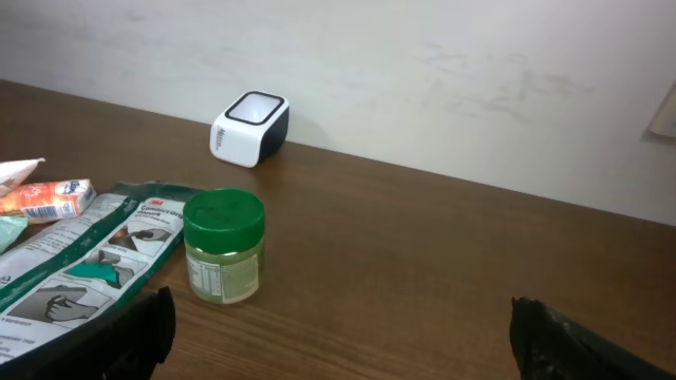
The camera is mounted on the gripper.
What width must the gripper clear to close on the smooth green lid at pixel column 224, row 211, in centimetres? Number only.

6.2

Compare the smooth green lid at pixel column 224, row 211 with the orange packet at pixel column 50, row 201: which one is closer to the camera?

smooth green lid

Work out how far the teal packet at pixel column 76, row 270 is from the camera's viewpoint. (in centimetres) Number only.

29.1

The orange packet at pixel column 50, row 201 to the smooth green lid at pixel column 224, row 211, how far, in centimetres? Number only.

21.7

